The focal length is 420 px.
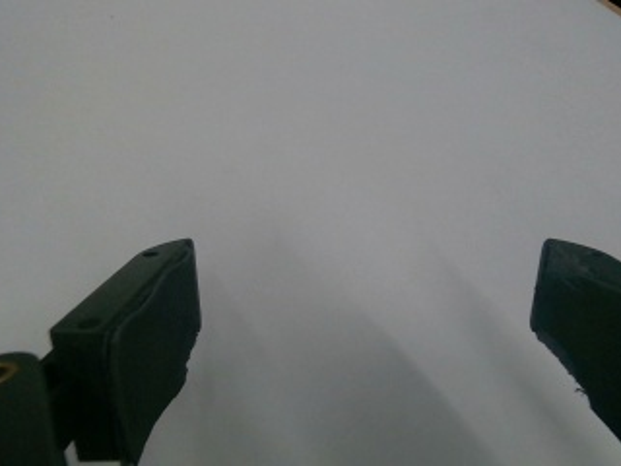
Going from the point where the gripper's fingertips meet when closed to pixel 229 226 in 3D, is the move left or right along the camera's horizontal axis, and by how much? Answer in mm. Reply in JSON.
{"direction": "left", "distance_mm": 40}

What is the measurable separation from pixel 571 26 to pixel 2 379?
0.366m

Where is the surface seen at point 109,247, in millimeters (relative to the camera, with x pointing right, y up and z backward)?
(-57, -4, -122)

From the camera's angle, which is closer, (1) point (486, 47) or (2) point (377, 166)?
(2) point (377, 166)

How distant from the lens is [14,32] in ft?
0.542

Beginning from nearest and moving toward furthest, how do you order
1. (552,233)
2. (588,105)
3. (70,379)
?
(70,379), (552,233), (588,105)

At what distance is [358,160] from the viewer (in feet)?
0.536

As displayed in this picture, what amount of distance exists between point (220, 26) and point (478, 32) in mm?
157

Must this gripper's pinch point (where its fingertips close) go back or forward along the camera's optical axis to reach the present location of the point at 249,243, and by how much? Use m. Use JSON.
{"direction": "forward", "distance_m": 0.020}

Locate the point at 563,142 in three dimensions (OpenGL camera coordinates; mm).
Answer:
(126, 45, -202)

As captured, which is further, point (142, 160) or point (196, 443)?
point (142, 160)

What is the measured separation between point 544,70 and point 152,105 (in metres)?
0.219

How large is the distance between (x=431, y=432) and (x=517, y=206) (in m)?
0.100

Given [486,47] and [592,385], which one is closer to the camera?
[592,385]

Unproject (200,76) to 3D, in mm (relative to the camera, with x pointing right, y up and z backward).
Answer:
(-44, 63, -173)

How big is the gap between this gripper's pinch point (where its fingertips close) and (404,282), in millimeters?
30

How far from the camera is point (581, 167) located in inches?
7.59

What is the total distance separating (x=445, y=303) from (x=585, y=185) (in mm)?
107

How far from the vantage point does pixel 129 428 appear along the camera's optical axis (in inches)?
2.56

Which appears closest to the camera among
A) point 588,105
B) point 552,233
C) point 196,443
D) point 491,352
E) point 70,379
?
point 70,379

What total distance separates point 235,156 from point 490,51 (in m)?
0.178

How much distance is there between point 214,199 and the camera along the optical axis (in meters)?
0.139

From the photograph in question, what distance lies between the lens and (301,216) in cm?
14.2

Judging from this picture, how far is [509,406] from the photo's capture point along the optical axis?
118 millimetres

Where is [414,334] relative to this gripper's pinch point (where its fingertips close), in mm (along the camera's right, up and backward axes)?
(17, -24, -13)

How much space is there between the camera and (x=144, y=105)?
157 millimetres

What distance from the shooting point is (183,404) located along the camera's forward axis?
102 mm
